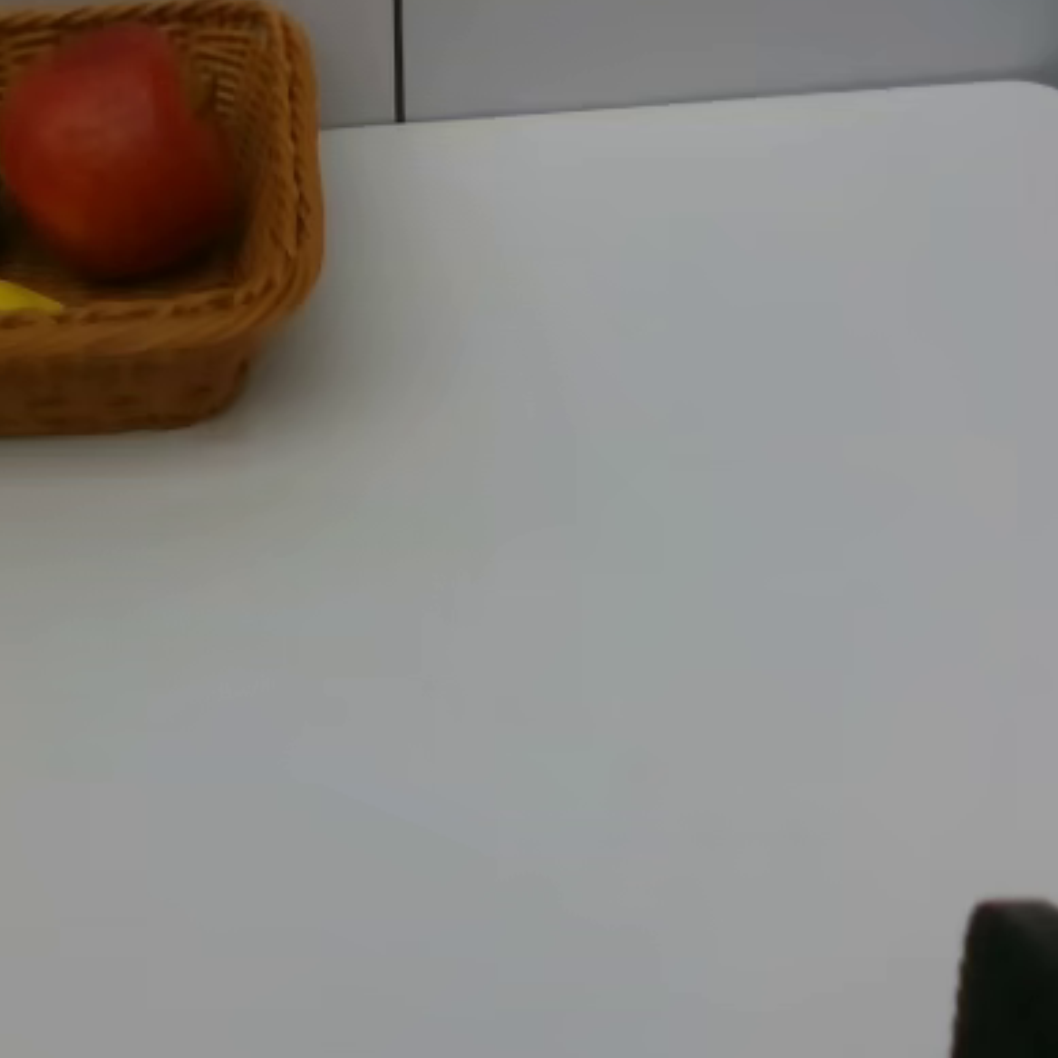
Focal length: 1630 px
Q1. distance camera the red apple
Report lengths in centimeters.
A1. 53.4

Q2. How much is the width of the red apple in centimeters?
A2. 7.1

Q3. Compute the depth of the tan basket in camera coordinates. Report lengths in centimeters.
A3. 48.6

